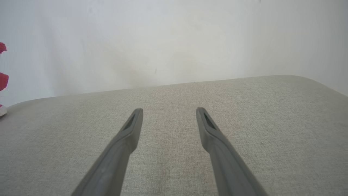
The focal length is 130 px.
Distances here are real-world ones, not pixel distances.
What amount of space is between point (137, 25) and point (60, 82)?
45.6 cm

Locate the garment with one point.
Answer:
[3,81]

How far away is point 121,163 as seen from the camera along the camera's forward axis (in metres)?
0.069

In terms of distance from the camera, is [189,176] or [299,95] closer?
[189,176]

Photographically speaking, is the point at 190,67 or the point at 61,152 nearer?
the point at 61,152

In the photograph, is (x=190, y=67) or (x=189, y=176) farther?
(x=190, y=67)

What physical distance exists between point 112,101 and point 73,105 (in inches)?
4.21

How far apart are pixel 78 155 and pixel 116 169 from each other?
0.618ft

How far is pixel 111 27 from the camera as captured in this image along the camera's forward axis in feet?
1.578

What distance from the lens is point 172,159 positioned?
0.583 feet

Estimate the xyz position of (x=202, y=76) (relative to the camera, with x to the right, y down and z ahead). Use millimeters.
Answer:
(111, -136, 558)

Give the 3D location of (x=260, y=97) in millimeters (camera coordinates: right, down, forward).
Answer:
(178, -23, 279)

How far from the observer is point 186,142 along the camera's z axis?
19.8 centimetres

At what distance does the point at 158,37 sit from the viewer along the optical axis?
49.2cm

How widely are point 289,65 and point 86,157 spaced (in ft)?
2.341

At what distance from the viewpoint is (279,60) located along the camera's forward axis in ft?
1.679

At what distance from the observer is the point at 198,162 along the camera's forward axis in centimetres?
17.0

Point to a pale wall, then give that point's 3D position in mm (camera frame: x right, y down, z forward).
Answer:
(174, 40), at (-6, -254, 496)

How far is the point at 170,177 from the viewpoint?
160 mm
